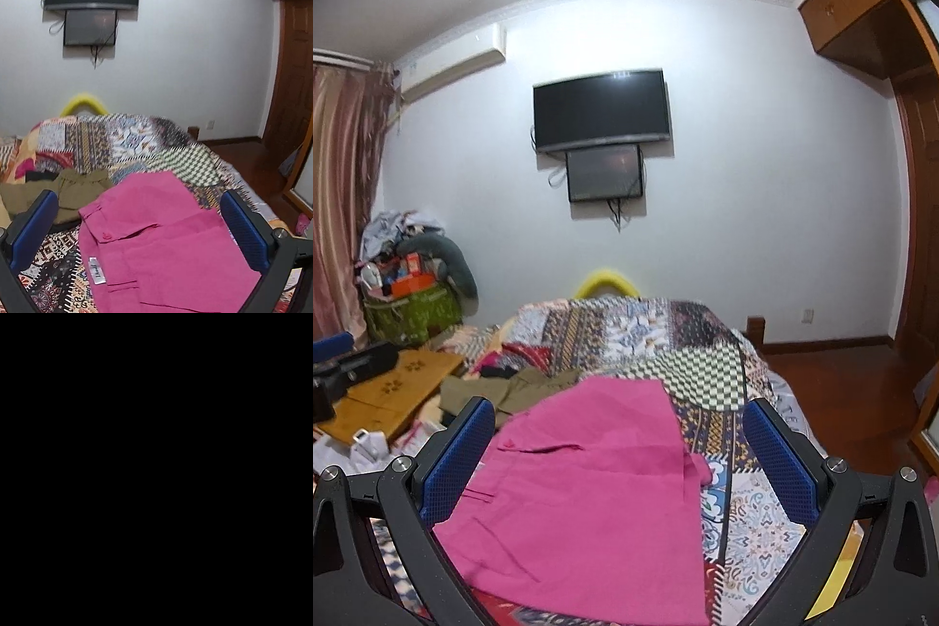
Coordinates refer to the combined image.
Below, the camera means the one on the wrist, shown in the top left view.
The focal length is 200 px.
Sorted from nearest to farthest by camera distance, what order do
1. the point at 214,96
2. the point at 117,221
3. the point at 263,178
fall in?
the point at 117,221, the point at 263,178, the point at 214,96

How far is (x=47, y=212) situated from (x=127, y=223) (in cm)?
33.0

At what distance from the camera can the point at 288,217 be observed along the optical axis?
3.890 feet

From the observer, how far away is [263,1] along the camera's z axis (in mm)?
1466

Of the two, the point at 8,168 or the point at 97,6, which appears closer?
the point at 8,168

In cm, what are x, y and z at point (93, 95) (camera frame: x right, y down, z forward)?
(-50.6, -49.5, 147.2)

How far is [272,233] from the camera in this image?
0.073 metres

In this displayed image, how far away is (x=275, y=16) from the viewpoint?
158.0 centimetres

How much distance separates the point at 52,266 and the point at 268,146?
2529 millimetres

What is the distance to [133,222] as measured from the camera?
40.5cm

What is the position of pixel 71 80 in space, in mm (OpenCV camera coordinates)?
(-669, -596, 1344)

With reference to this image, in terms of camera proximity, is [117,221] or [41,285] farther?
[117,221]

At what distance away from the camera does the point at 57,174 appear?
606 millimetres

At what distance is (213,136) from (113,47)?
141.6 cm

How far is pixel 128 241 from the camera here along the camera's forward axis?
1.159 feet

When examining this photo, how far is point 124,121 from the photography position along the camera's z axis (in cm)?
90.2

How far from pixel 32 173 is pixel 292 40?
2584 millimetres

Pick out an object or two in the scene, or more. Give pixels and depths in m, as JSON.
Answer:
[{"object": "patchwork bedspread", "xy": [138, 141], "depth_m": 0.808}]
